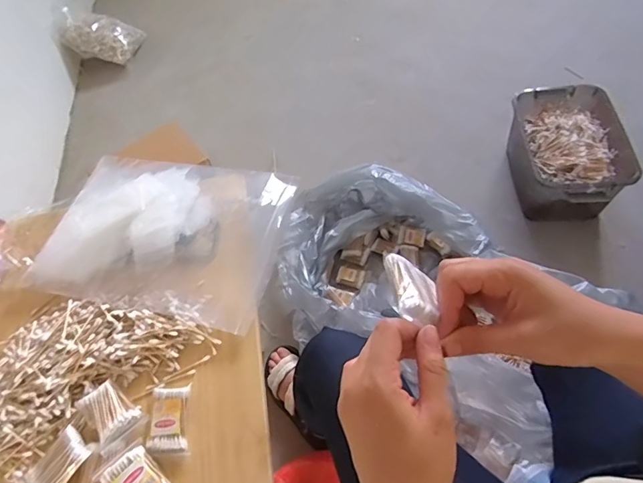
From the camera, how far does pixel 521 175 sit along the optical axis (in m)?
1.18

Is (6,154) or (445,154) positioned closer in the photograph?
(445,154)

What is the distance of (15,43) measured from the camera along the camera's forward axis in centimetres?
164.1

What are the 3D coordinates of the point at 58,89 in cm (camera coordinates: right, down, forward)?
(-108.4, -62.7, 177.2)

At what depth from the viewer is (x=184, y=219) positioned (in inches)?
27.25

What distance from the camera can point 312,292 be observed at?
3.639 feet

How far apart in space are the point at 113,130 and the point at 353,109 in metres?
0.94

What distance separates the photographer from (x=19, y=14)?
1.64 m

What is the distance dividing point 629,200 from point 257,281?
0.95 metres

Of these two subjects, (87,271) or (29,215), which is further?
(29,215)

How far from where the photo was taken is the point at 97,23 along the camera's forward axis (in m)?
1.81

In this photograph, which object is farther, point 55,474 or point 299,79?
point 299,79

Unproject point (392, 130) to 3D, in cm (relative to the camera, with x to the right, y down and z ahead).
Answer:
(23.6, -37.2, 143.7)

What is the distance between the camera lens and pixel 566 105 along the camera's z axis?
3.947 feet

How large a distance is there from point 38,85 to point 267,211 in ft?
5.07

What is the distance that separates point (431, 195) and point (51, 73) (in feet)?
5.29

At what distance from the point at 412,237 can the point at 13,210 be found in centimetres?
155.5

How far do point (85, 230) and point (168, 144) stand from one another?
0.98m

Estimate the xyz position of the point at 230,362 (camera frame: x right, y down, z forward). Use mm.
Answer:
(-126, 168, 597)

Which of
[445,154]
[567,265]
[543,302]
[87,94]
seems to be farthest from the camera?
[87,94]

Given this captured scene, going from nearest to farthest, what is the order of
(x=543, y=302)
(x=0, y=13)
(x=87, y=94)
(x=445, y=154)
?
1. (x=543, y=302)
2. (x=445, y=154)
3. (x=0, y=13)
4. (x=87, y=94)

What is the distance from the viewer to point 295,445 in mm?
976

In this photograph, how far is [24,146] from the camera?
1687mm
